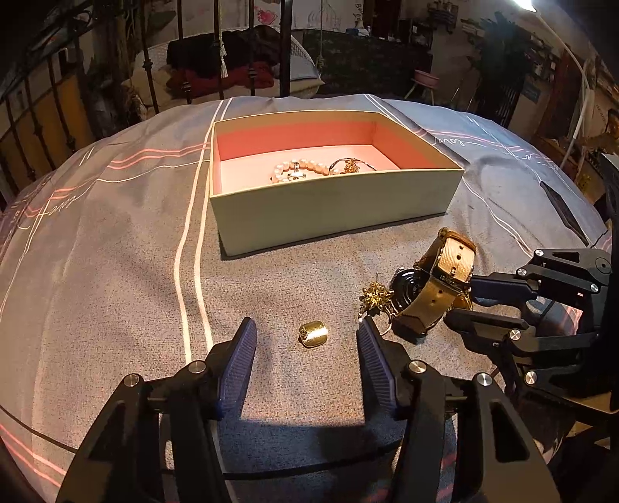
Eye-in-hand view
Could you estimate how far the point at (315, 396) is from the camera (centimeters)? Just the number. 10
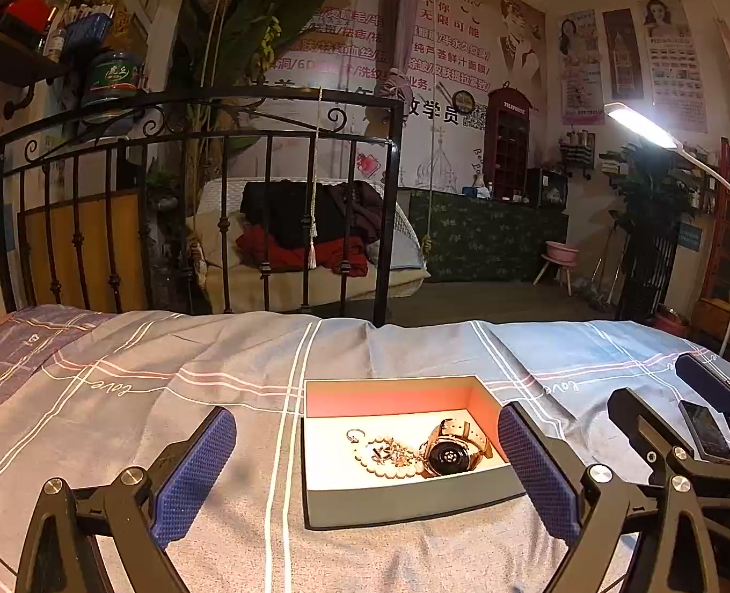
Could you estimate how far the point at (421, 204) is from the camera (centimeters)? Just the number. 241
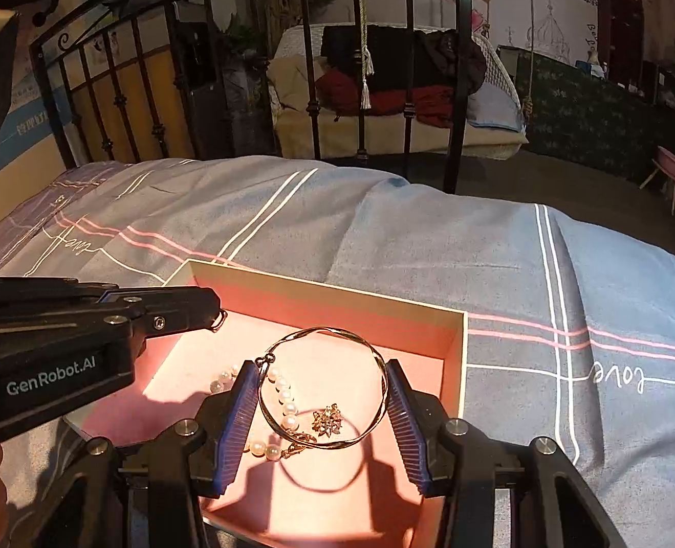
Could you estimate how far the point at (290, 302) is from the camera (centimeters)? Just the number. 21
